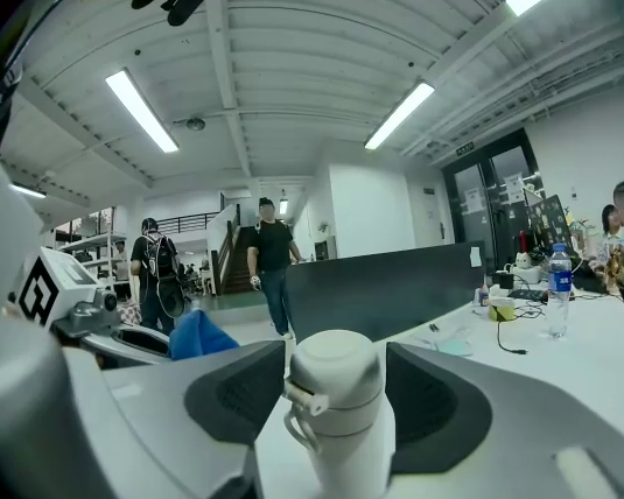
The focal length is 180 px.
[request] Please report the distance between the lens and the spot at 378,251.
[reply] 8.6ft
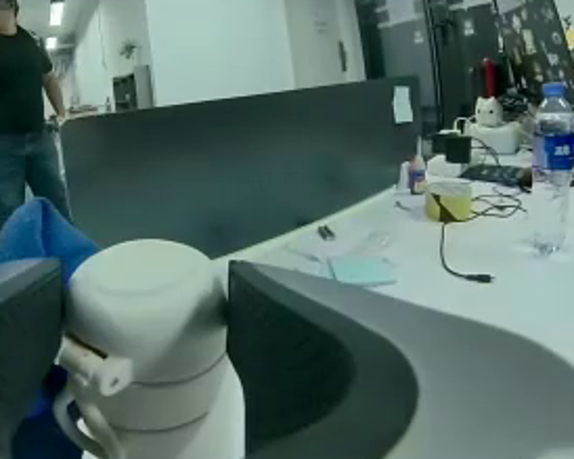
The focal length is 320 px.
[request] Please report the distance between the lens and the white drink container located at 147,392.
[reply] 0.4ft
